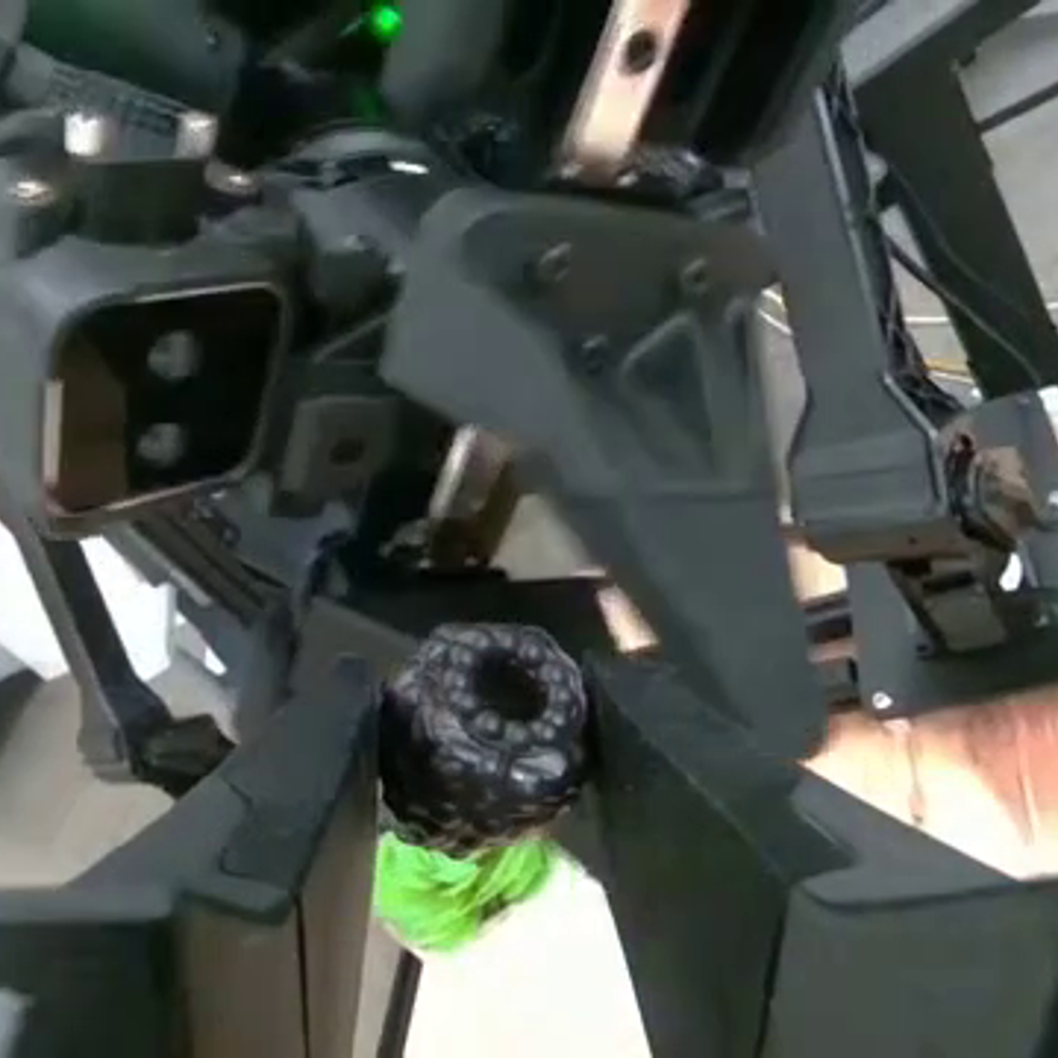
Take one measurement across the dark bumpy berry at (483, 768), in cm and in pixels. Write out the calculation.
Physical size: about 2.3 cm
Edges: (483, 624), (483, 847)
Apparent size = 847 - 624 = 223 px
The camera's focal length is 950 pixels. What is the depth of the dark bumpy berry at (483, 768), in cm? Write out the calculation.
Distance = focal length * physical size / apparent size = 950 * 2.3 / 223 = 9.8 cm
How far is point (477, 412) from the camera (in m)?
0.119
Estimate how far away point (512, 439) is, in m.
0.117
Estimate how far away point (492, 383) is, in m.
0.117
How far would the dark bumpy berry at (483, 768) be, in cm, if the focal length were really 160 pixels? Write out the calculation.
Distance = focal length * physical size / apparent size = 160 * 2.3 / 223 = 1.7 cm
